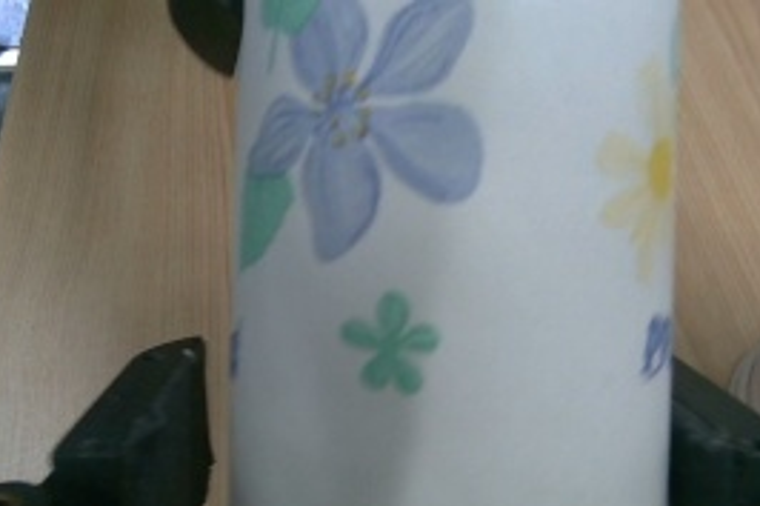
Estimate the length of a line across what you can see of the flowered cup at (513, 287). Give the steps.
Actual size ≈ 5.1 cm
Edges: (239, 282), (670, 290)
Size in pixels = √((670 - 239)² + (290 - 282)²) = 431 px
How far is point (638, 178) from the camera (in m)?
0.067
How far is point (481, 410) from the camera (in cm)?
6.6
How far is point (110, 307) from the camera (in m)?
0.199
